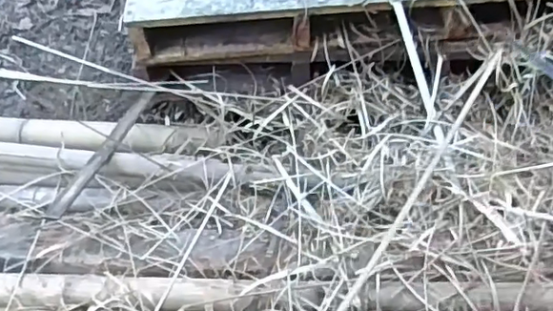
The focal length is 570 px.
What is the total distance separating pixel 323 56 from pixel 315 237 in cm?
39.3

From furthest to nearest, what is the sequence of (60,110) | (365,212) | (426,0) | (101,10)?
1. (101,10)
2. (60,110)
3. (426,0)
4. (365,212)

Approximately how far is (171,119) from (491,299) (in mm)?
837

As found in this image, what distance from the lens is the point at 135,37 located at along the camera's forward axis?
3.517 ft

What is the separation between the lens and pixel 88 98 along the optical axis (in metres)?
1.382

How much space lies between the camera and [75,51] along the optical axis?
4.778ft

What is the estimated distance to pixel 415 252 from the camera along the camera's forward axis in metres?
0.800

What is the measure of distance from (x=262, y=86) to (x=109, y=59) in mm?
487

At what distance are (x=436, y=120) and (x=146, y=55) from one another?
565 mm

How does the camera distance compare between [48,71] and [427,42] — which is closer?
[427,42]

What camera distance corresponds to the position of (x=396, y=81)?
3.651 ft

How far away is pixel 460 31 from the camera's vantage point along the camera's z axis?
1.046m

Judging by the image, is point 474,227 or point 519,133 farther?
point 519,133

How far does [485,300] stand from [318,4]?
581 millimetres

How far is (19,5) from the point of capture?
5.043 ft

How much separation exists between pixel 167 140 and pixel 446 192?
0.595m

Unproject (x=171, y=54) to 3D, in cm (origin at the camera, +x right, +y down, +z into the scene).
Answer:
(-20.9, -19.9, 112.3)

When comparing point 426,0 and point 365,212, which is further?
point 426,0

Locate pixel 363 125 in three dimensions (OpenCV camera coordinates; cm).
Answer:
(16.5, -5.7, 107.0)

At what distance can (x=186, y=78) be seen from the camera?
46.68 inches

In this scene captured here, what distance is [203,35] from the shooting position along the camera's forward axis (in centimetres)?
114.1

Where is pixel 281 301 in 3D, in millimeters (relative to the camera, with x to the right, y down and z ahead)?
(7, 195, 756)

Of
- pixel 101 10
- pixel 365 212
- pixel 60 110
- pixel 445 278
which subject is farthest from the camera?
pixel 101 10
